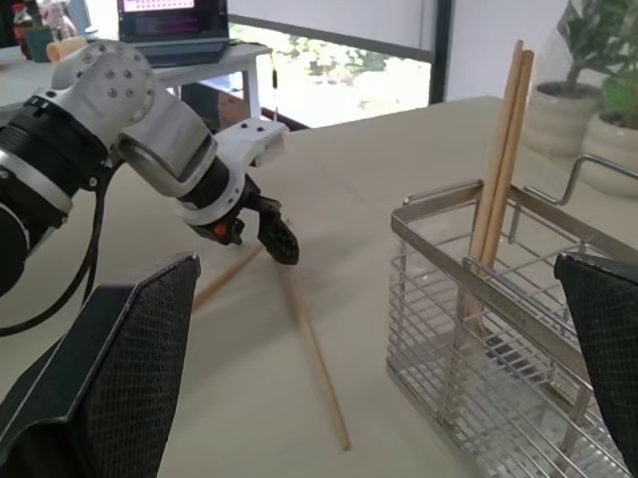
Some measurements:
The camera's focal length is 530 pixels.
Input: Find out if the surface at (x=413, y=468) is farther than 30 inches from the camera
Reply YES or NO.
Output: NO
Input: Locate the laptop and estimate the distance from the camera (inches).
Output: (x=171, y=5), 52.9 inches
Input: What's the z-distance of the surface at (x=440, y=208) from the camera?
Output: 12.8 inches
